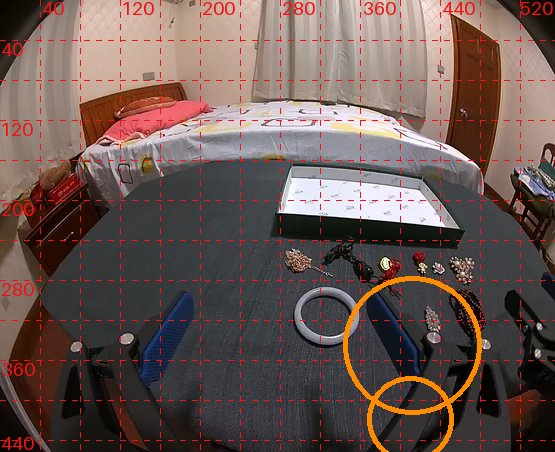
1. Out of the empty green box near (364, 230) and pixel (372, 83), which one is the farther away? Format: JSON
{"result": "pixel (372, 83)"}
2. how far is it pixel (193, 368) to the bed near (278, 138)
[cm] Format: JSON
{"result_cm": 65.5}
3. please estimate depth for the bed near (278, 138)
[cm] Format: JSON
{"result_cm": 64.4}
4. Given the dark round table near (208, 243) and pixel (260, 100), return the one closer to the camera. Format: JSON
{"result": "dark round table near (208, 243)"}
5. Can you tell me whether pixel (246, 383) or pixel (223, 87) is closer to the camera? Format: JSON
{"result": "pixel (246, 383)"}
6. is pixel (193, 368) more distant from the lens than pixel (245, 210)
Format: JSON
{"result": false}
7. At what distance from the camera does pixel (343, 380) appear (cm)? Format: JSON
{"result_cm": 15.3}
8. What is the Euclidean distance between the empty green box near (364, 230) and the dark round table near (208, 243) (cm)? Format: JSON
{"result_cm": 23.4}
